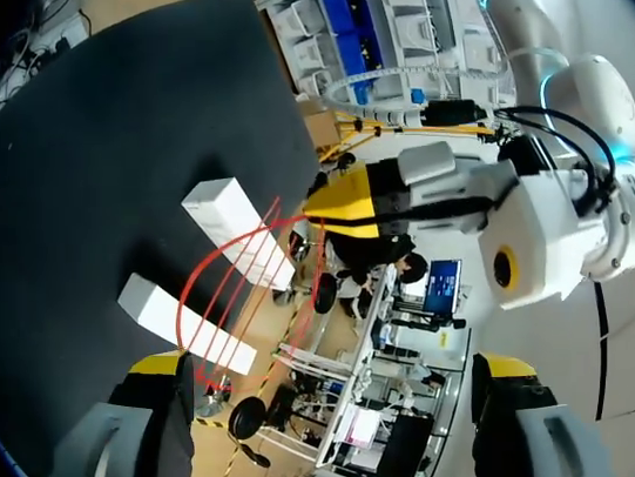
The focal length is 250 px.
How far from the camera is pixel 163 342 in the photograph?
385mm

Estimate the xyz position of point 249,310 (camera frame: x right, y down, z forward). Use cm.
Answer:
(-49.9, 51.7, 169.7)

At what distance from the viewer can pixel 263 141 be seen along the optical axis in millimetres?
599

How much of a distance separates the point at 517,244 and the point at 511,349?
4.119 m

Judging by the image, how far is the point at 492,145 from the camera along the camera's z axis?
188.8 cm

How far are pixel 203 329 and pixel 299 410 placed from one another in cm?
276.7

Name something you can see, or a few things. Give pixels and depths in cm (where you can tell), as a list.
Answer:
- tape [216,262]
- blocks [240,227]: 42.2 cm

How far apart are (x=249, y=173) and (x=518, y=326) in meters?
4.041

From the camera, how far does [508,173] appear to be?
0.098 metres

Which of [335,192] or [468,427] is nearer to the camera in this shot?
[335,192]

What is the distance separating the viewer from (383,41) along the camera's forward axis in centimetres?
147.9

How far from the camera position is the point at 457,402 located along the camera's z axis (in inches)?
160.24

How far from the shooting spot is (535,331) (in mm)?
2021

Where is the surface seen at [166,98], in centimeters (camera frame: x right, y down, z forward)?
(-28.4, -26.2, 34.1)

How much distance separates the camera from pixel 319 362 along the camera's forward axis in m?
1.919

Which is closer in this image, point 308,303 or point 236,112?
point 236,112

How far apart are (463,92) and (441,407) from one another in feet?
19.921

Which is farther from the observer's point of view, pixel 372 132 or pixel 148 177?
pixel 372 132
